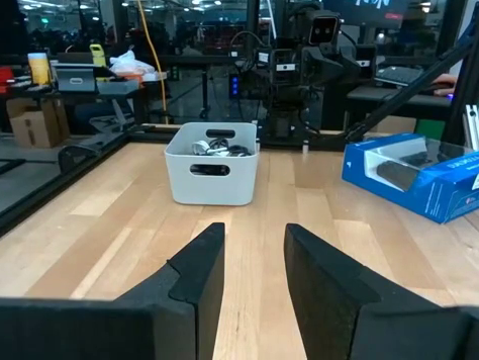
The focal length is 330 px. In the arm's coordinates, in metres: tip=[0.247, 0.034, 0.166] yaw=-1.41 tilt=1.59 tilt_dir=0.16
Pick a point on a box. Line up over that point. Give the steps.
Box: pixel (441, 178)
Where the gripper would land: below the picture
Offset right in the picture ≈ 0.282 m
Offset up in the picture ≈ 0.319 m
Picture right, in the arm's axes = (cos(yaw), sin(yaw)) = (cos(-1.41), sin(-1.41)) = (0.160, -0.987)
Picture up, in the arm's axes = (-sin(yaw), cos(yaw)) = (0.987, 0.160)
Move = offset right × picture right + offset up × picture up = 0.282 × (0.160, -0.987) + 0.319 × (0.987, 0.160) = (0.360, -0.227) m
Goal = tip + move = (0.247, 0.034) + (0.360, -0.227) = (0.607, -0.193) m
Distance to move = √(0.360² + (-0.227)²) = 0.426 m
Lined up before moving (within 0.02 m)? 0.426 ≥ 0.02, so no
